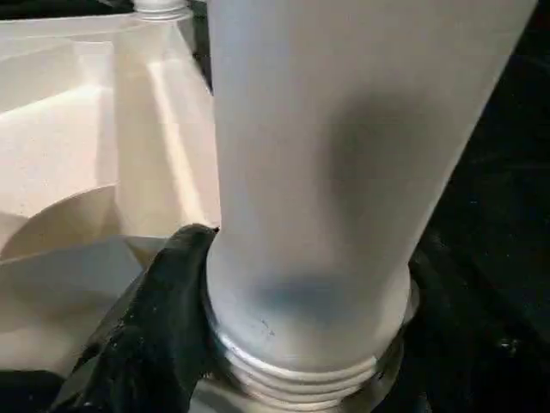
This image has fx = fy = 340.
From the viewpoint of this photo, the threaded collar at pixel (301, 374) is 7.5 cm away.
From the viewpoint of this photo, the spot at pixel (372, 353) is 7.7 cm away.
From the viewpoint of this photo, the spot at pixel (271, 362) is 7.5 cm away.
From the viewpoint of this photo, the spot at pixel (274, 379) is 7.5 cm away.
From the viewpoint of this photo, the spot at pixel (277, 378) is 7.5 cm away.
